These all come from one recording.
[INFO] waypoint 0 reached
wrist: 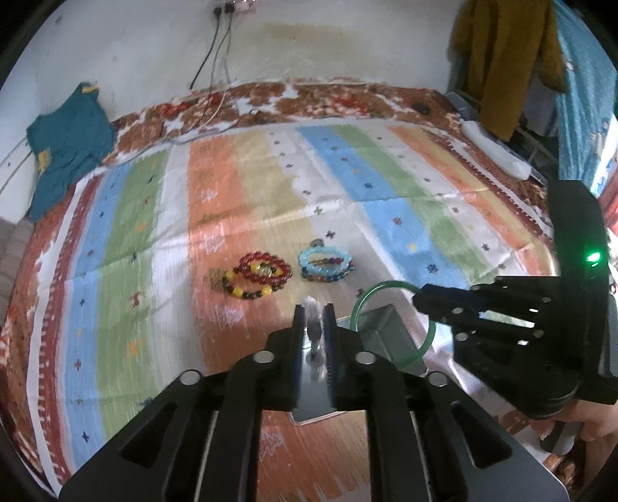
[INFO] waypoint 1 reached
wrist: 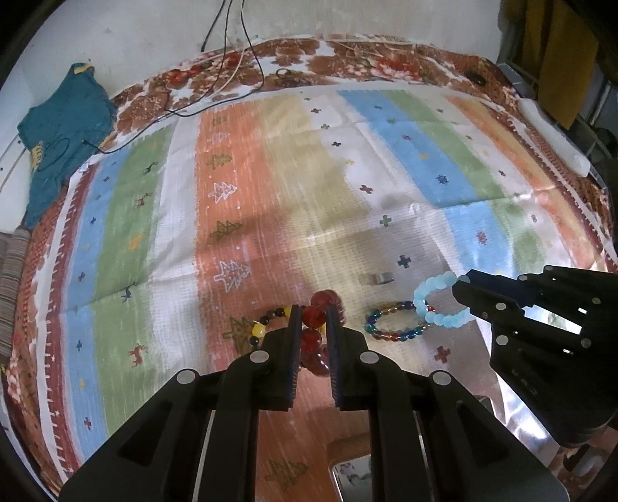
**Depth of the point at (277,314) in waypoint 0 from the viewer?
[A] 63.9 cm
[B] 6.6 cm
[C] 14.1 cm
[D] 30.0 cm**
[D] 30.0 cm

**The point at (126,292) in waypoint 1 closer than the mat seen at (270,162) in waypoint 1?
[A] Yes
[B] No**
[A] Yes

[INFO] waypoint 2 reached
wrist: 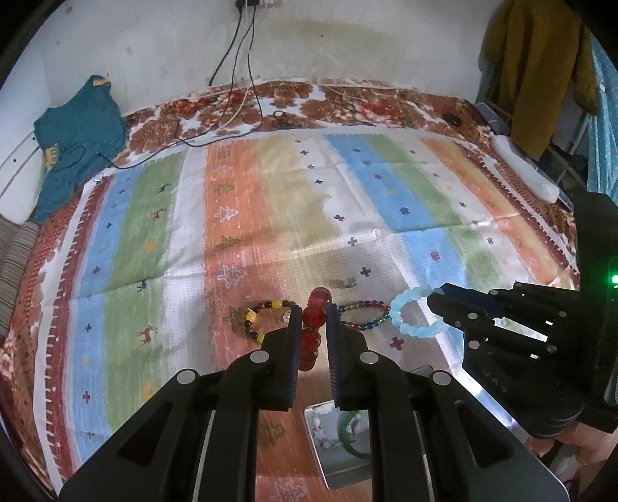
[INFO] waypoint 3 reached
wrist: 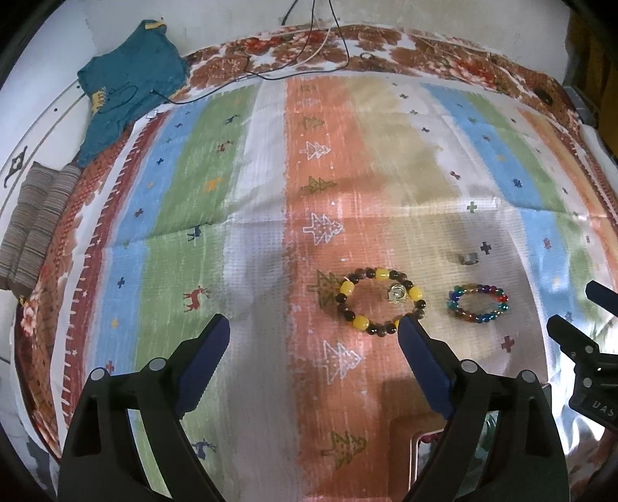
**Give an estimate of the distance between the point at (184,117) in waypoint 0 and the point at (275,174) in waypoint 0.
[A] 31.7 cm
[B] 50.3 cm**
[B] 50.3 cm

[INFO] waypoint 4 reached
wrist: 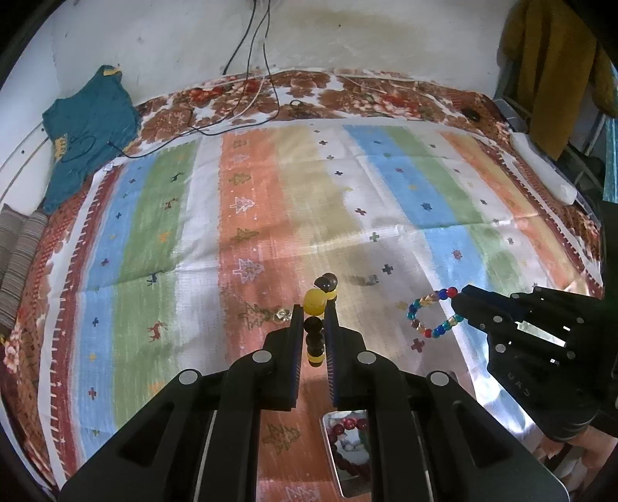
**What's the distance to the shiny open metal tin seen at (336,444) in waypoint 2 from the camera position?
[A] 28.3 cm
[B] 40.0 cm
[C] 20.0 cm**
[C] 20.0 cm

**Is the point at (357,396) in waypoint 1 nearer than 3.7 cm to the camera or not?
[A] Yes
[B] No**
[B] No

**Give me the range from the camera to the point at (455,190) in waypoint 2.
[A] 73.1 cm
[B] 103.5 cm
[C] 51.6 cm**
[C] 51.6 cm

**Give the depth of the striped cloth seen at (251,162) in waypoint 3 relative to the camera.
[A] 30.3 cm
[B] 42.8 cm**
[A] 30.3 cm

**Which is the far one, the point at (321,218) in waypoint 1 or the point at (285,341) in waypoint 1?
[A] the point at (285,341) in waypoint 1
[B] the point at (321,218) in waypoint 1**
[B] the point at (321,218) in waypoint 1

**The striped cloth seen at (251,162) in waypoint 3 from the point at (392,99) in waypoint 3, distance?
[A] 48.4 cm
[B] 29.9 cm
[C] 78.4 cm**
[B] 29.9 cm

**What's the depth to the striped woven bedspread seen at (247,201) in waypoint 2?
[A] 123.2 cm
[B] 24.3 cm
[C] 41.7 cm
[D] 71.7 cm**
[C] 41.7 cm

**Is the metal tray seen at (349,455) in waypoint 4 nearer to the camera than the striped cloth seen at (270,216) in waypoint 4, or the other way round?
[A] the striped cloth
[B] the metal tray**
[B] the metal tray

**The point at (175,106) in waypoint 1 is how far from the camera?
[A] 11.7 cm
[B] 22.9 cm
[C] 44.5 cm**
[C] 44.5 cm

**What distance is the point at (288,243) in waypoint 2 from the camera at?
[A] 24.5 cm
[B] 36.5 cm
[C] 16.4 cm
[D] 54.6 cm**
[B] 36.5 cm

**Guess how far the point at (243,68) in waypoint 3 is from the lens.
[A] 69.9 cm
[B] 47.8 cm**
[B] 47.8 cm

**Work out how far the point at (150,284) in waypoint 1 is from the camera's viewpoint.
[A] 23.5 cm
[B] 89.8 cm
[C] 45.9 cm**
[A] 23.5 cm

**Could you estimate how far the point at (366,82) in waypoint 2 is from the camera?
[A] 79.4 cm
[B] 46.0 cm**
[A] 79.4 cm

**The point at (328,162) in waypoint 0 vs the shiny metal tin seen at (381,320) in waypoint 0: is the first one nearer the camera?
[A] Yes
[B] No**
[B] No

